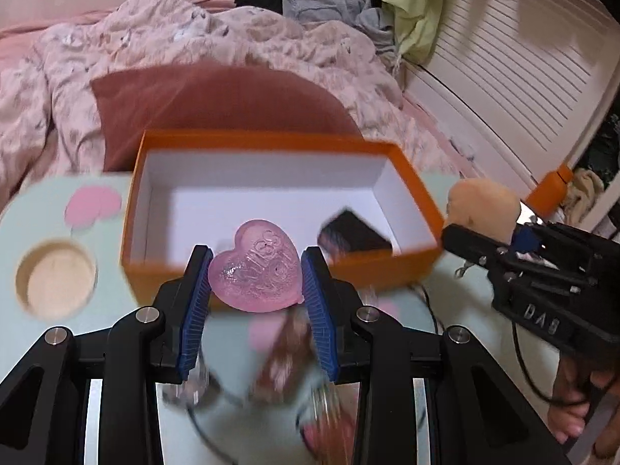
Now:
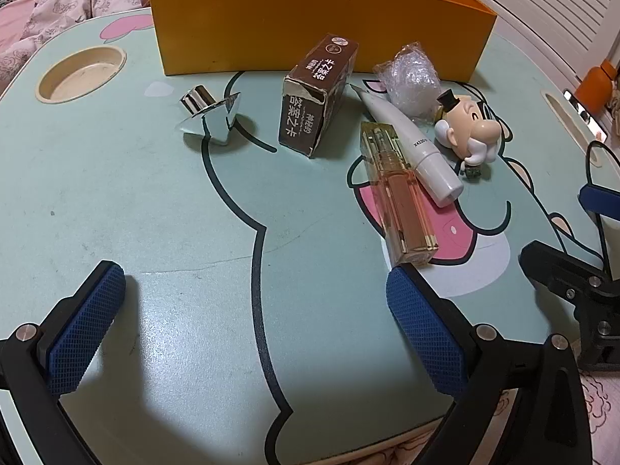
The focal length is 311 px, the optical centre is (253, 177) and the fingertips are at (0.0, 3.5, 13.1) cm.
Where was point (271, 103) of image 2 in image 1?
[236, 354]
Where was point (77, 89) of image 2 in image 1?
[52, 296]
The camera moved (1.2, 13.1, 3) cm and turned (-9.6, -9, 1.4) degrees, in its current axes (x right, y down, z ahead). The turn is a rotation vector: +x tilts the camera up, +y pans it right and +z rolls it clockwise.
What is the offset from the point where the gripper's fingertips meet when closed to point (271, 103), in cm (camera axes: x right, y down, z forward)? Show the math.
Match in image 1: (236, 354)
Lens distortion: too large to triangulate
Depth ≈ 17.8 cm
Right of the camera = (x − centre x) × depth ÷ focal length = (271 − 253) × 17.8 ÷ 311 = 1.0 cm
Down from the camera = (y − centre y) × depth ÷ focal length = (103 − 177) × 17.8 ÷ 311 = -4.2 cm
Offset = (right, down, depth) − fingertips = (1.0, -4.2, 17.8) − (0.0, 3.5, 13.1) = (1.0, -7.7, 4.7) cm
Between the fingers? no
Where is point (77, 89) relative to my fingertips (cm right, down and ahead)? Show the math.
Match in image 1: (52, 296)
Lens distortion: too large to triangulate
Depth ≈ 20.6 cm
Right of the camera ≈ -13.6 cm
Down from the camera ≈ -6.8 cm
Offset = (right, down, depth) − fingertips = (-13.6, -6.8, 20.6) − (0.0, 3.5, 13.1) = (-13.6, -10.3, 7.5) cm
Between the fingers? no
